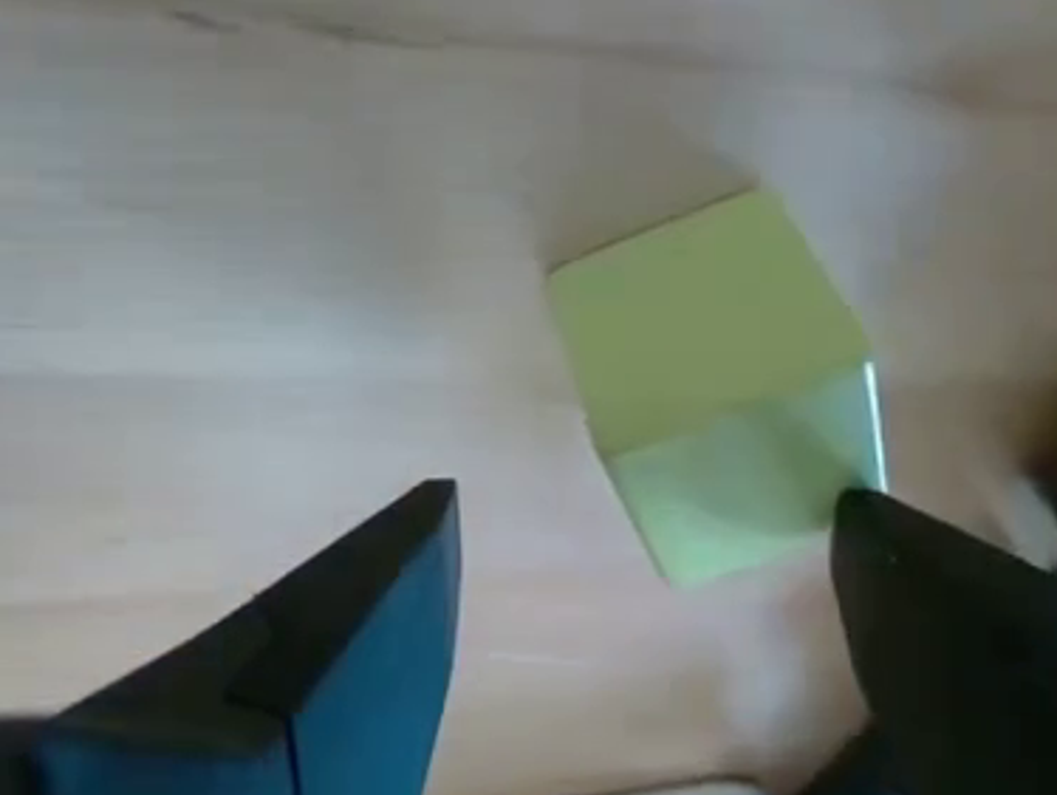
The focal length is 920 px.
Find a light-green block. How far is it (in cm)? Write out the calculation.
Pixel: (707, 323)
Opposite edges: (661, 224), (793, 546)
Apparent size = sqrt((793 - 661)**2 + (546 - 224)**2) = 348 px
Actual size ~ 4.0 cm
Depth = focal length * actual size / apparent size = 920 * 4.0 / 348 = 10.6 cm
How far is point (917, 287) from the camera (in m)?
0.12
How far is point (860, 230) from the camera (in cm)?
11.1
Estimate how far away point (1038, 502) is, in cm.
16.6
